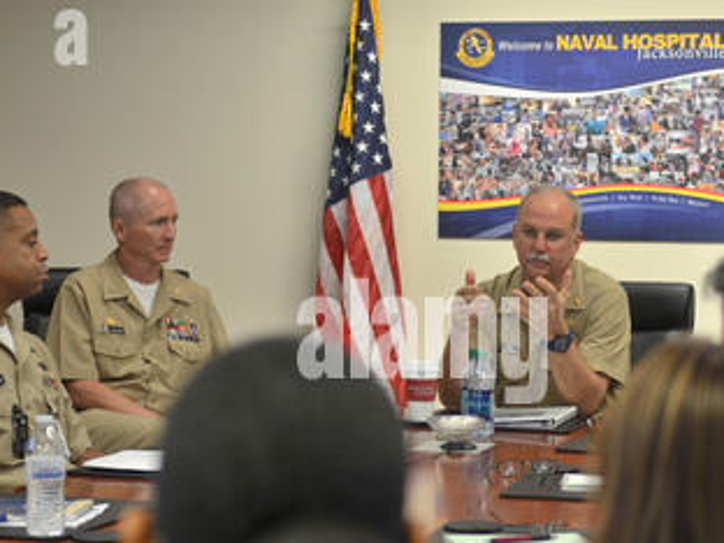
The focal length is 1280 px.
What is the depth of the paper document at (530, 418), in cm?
385.7
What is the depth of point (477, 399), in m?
3.689
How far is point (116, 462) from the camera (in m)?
3.137
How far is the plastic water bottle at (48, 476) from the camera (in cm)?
241.8
